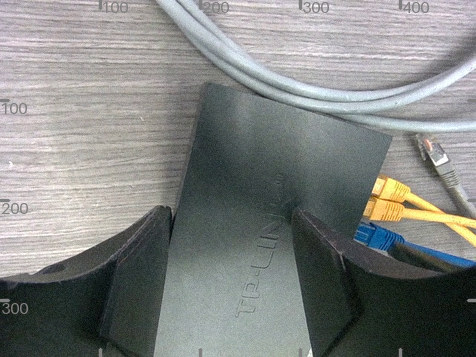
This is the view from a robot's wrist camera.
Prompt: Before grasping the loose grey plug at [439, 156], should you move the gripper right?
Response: yes

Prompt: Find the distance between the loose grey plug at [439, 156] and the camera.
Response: 0.171 meters

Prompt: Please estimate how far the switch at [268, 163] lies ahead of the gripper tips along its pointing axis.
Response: 0.013 meters

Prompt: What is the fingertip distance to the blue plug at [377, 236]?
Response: 0.090 meters

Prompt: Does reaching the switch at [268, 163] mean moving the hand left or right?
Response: right

